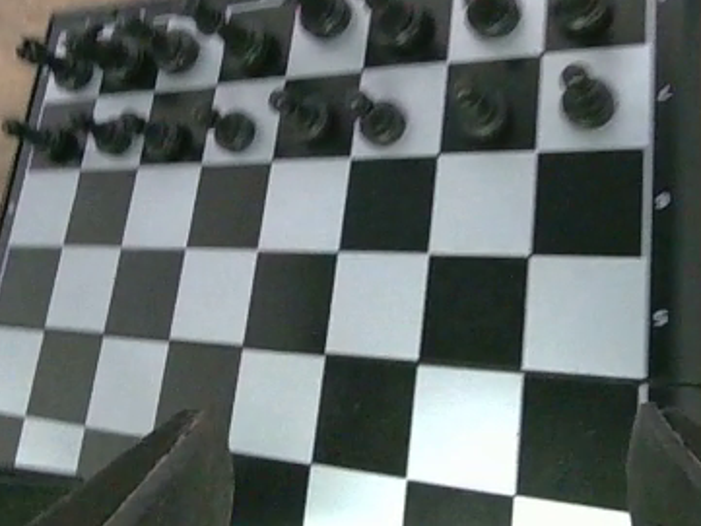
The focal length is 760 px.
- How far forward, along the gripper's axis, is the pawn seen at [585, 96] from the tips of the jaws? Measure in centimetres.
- Roughly 12.9 centimetres.
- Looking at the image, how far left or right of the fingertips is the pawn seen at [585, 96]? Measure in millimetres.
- 44 millimetres to the right.
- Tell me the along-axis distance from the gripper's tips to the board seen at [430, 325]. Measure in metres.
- Roughly 0.114 metres.
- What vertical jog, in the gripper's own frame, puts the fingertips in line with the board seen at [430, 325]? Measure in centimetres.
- 6.1 centimetres down.
